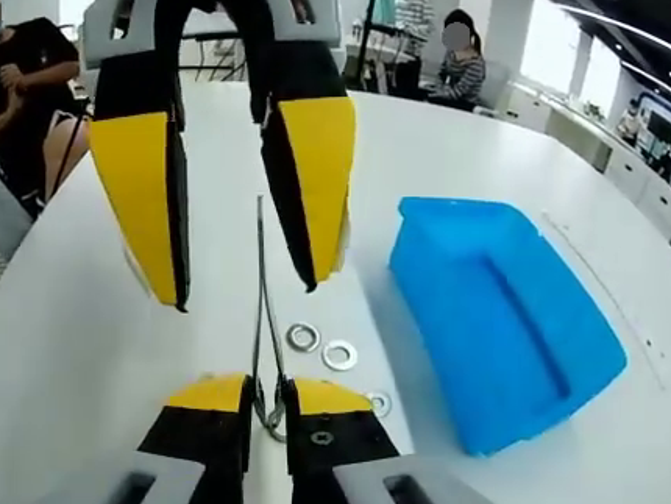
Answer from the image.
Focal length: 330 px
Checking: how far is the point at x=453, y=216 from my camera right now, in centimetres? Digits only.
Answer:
23.5
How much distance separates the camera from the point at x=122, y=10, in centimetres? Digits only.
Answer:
6.4
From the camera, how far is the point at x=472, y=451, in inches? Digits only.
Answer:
5.4
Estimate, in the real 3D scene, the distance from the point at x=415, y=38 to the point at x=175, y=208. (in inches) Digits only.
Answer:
76.2
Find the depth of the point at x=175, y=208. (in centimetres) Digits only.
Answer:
7.1
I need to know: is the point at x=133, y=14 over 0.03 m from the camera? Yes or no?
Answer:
yes
